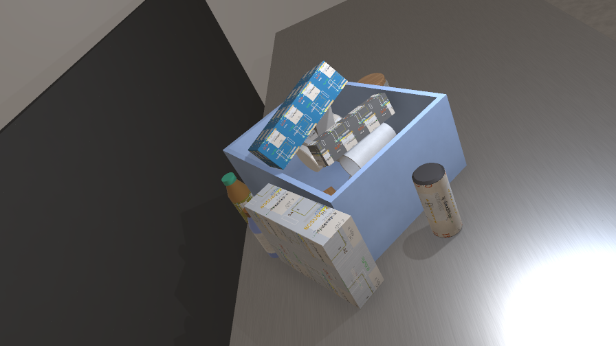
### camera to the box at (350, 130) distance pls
84.1 centimetres

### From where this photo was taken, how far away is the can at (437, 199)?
70.1 centimetres

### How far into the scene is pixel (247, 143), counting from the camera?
101.8 centimetres

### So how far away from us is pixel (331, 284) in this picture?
74.0 centimetres

